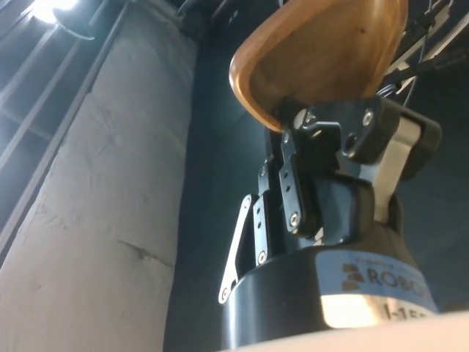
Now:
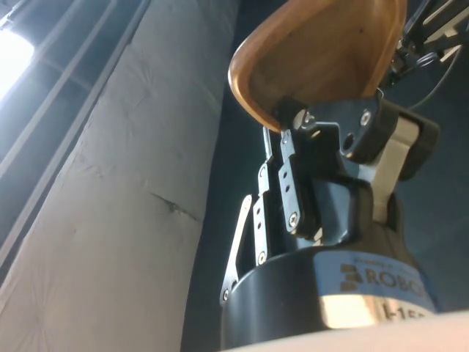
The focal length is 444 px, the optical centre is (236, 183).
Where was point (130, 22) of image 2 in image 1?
[89, 71]
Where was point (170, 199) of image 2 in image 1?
[139, 245]
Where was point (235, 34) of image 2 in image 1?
[194, 80]
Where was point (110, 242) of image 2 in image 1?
[77, 296]
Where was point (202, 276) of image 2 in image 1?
[177, 324]
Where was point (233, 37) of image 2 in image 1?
[193, 82]
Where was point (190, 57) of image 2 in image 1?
[151, 103]
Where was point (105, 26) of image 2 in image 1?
[64, 76]
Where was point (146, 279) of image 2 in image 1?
[117, 332]
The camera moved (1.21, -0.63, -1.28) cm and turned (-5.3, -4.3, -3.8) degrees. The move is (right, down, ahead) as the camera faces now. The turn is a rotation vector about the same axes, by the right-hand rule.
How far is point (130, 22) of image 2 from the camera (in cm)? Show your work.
Same point in image 1: (89, 71)
Lens distortion: small
Corrected for the turn = (89, 71) rotated by (5.3, 4.3, 3.8) degrees = (131, 20)
Parallax in y = 20 - 22 = -2 px, too small to triangulate
Depth: about 269.2 cm
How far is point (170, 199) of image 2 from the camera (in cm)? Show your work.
Same point in image 1: (139, 245)
Lens distortion: small
Corrected for the turn = (139, 245) rotated by (5.3, 4.3, 3.8) degrees = (172, 198)
Parallax in x = 172 - 170 = 2 px, too small to triangulate
Depth: about 206.6 cm
